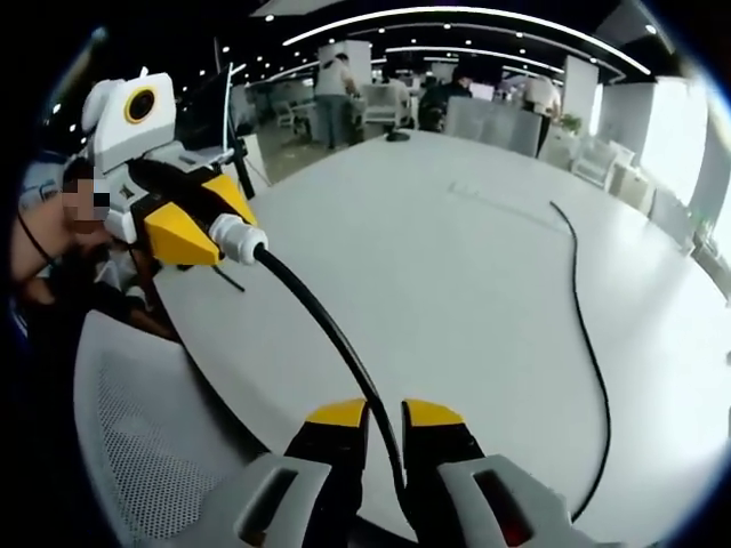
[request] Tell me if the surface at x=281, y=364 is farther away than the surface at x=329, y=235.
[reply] No.
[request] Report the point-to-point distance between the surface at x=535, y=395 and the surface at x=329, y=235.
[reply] Between the surface at x=535, y=395 and the surface at x=329, y=235, the distance is 39.1 centimetres.
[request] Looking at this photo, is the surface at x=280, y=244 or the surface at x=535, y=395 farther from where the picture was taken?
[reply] Of the surface at x=280, y=244 and the surface at x=535, y=395, the one sitting further away is the surface at x=280, y=244.
